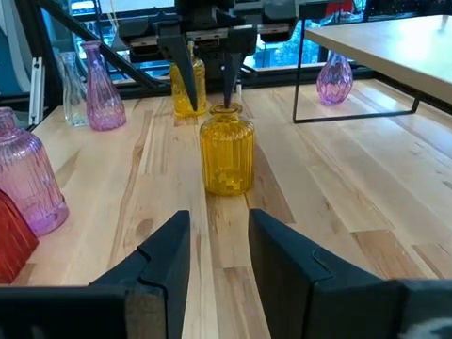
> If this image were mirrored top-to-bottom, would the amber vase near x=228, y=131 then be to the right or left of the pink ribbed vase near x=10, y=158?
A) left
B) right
B) right
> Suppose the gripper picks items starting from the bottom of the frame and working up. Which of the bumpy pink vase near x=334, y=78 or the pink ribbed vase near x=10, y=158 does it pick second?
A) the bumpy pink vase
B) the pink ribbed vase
A) the bumpy pink vase
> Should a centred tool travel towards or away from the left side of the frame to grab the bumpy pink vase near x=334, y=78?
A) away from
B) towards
A) away from
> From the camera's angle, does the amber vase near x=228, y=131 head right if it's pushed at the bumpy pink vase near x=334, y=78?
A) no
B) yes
B) yes
